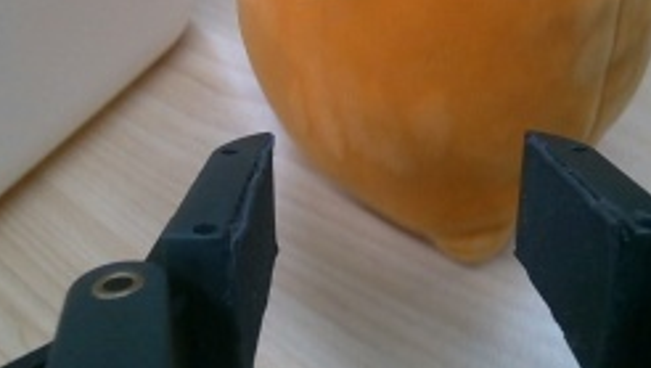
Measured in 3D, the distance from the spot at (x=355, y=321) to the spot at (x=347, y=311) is 0.004 m.
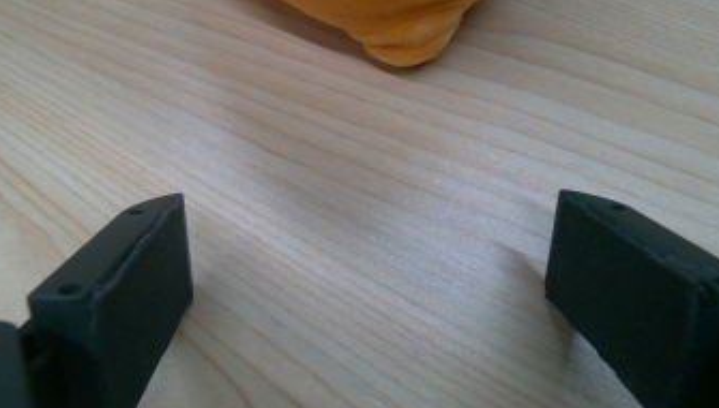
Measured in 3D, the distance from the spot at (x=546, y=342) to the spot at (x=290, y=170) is 0.070 m.
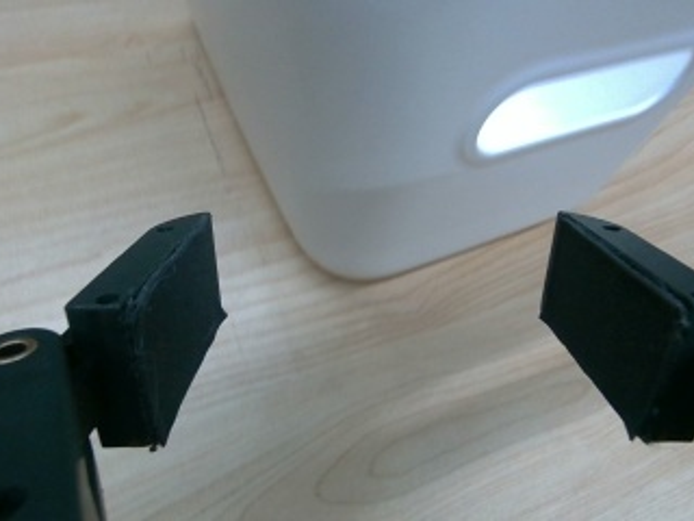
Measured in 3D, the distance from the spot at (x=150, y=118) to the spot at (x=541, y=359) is 0.240 m.
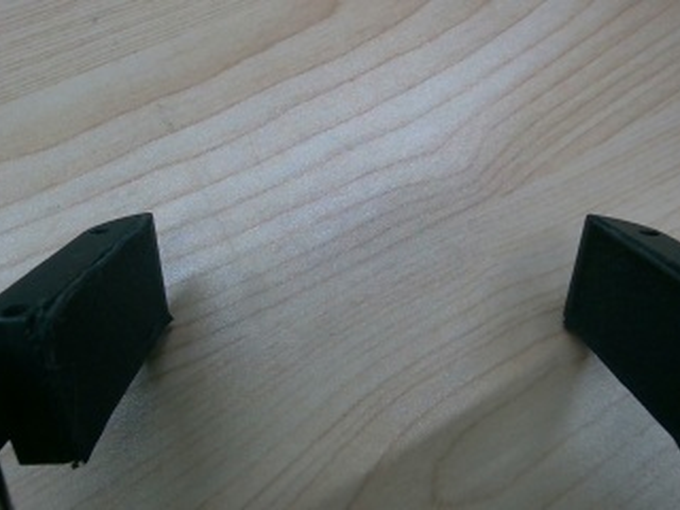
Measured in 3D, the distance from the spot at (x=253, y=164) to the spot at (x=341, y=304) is 0.043 m.
